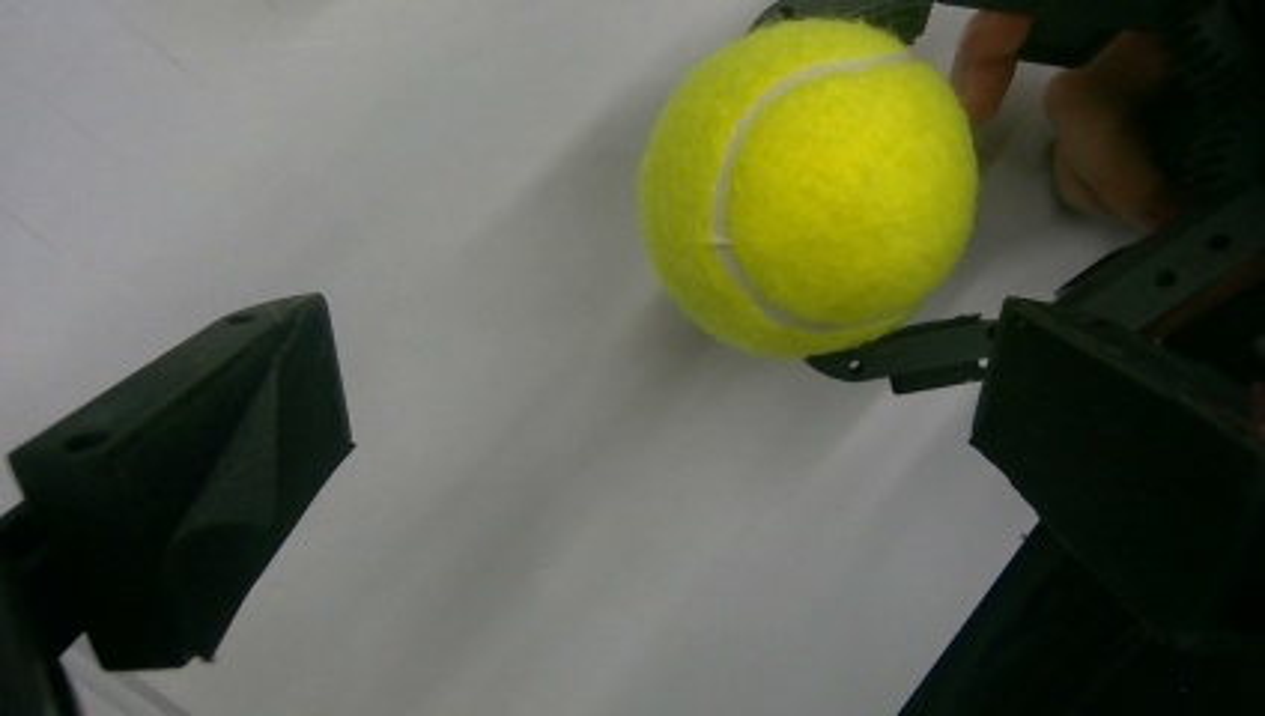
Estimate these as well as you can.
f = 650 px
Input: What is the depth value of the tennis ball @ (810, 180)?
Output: 10.8 cm
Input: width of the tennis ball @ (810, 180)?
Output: 6.1 cm
